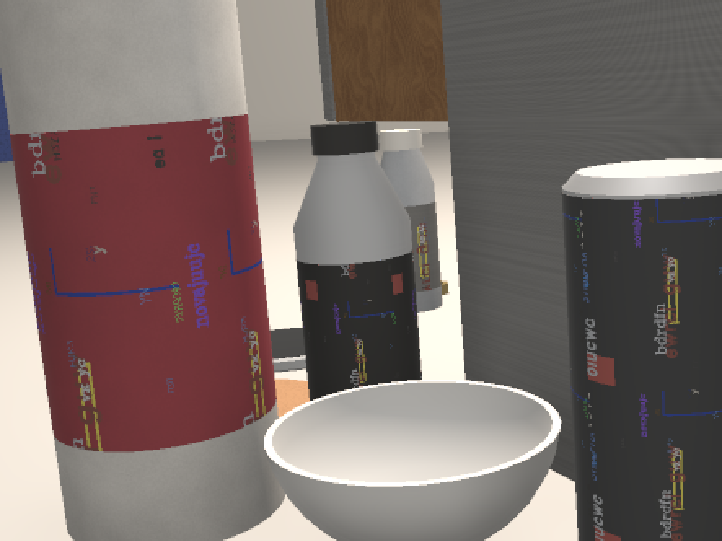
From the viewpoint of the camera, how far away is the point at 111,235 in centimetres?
33.5

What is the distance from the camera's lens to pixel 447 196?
135.9cm

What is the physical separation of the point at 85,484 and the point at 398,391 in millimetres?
127

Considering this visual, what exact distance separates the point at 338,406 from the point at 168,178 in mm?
118

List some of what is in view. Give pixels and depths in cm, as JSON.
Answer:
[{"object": "bottle", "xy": [354, 268], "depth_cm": 41.9}, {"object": "can", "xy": [669, 400], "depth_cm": 24.8}, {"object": "bowl", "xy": [411, 450], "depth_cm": 39.5}]

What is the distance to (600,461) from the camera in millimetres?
263

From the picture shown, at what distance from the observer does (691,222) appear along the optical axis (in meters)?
0.238

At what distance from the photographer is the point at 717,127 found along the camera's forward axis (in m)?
0.291

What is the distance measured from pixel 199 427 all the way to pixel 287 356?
0.737 ft

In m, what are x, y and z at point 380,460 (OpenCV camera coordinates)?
(0.008, 0.076, 0.392)

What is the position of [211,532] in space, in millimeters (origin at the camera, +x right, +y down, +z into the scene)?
(-55, 97, 361)

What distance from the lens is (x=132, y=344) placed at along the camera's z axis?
1.125 feet

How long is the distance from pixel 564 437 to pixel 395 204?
12.4 centimetres

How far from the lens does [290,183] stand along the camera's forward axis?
174.2 cm

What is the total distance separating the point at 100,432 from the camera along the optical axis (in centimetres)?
35.2
